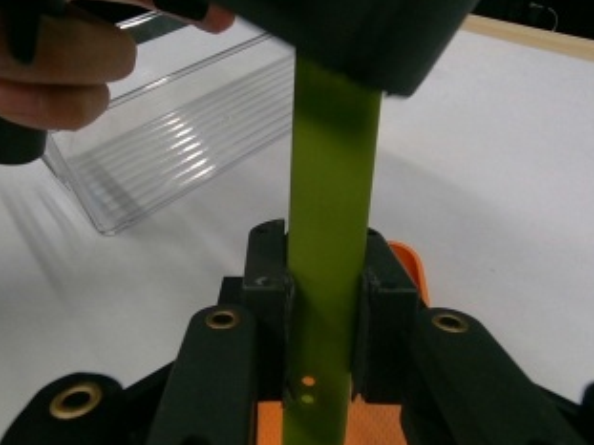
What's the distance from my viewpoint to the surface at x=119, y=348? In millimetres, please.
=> Looks like 184 millimetres.
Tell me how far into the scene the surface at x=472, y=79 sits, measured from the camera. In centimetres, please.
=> Its depth is about 33.2 centimetres.
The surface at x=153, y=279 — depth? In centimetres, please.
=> It's roughly 21.1 centimetres from the lens.
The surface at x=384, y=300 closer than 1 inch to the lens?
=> Nope
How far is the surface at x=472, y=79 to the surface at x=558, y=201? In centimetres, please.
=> Best guess: 14.1 centimetres.
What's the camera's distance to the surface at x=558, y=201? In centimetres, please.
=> 23.3 centimetres or so.
